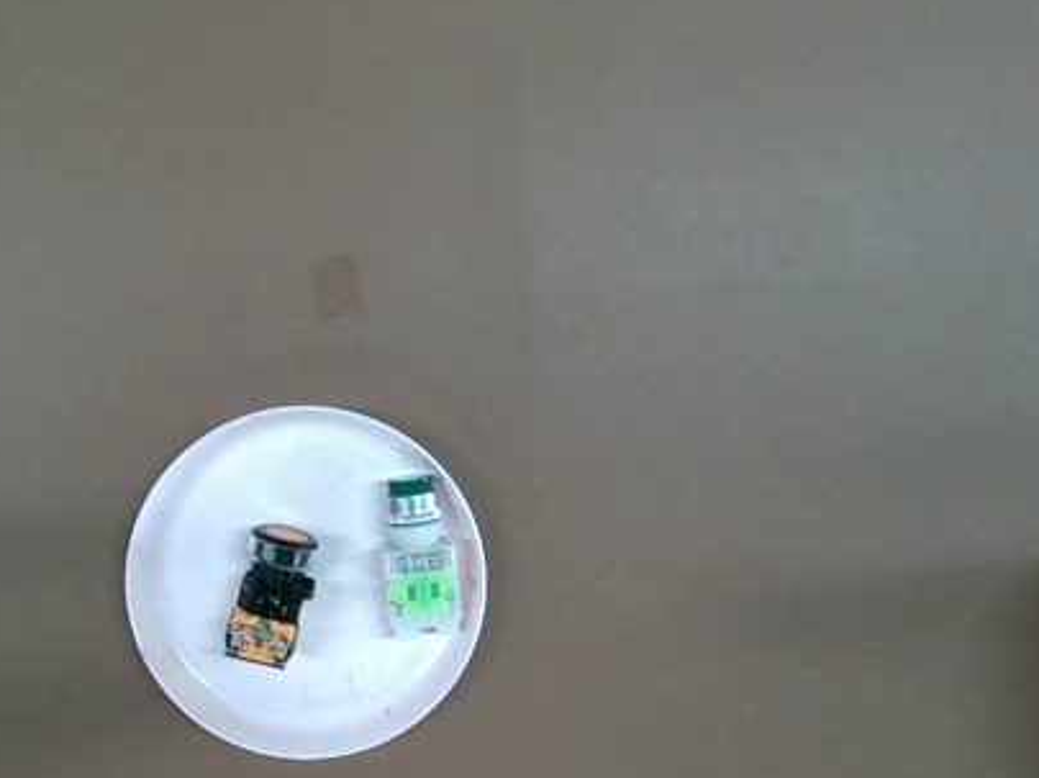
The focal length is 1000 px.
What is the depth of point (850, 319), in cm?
51.4
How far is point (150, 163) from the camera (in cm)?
49.6
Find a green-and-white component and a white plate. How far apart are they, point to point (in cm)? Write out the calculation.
Green-and-white component: at (424, 566), depth ≈ 49.5 cm
White plate: at (309, 466), depth ≈ 51.6 cm
Gap across the image ≈ 7.7 cm
Depth gap = 51.6 - 49.5 = 2.1 cm
Straight-line distance = √(gap across the image² + depth gap²) = √(7.7² + 2.1²) = 8.0 cm
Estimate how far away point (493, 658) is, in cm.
53.3
